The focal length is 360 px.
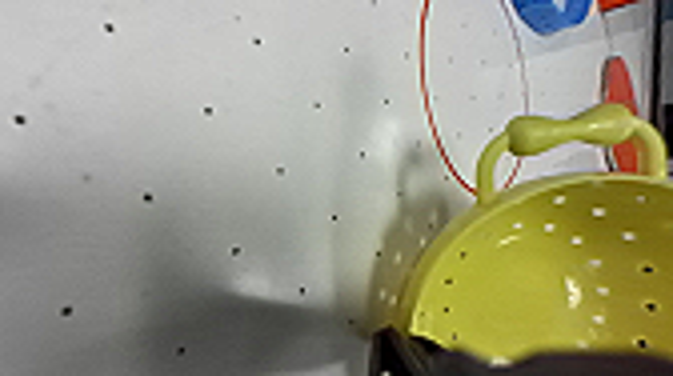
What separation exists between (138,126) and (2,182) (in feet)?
0.09

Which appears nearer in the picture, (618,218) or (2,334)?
(2,334)

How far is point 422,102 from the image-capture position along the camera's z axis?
163 millimetres

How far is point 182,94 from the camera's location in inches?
3.60

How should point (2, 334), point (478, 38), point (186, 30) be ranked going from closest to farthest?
point (2, 334), point (186, 30), point (478, 38)

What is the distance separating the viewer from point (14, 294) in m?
0.07

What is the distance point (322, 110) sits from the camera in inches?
4.84

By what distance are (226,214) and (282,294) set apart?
31mm

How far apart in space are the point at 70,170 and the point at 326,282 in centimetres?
7.8

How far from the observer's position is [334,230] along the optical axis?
0.409 ft

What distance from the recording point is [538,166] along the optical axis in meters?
0.26

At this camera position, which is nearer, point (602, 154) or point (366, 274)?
point (366, 274)

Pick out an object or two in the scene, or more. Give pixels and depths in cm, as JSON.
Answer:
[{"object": "yellow-green bowl", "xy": [542, 282], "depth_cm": 17.5}]

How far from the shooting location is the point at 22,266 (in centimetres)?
7.0

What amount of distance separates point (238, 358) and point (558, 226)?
5.83 inches

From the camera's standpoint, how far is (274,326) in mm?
107

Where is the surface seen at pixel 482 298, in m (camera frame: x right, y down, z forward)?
(0.069, 0.052, 0.171)

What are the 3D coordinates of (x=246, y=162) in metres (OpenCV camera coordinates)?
(-0.025, -0.007, 0.103)
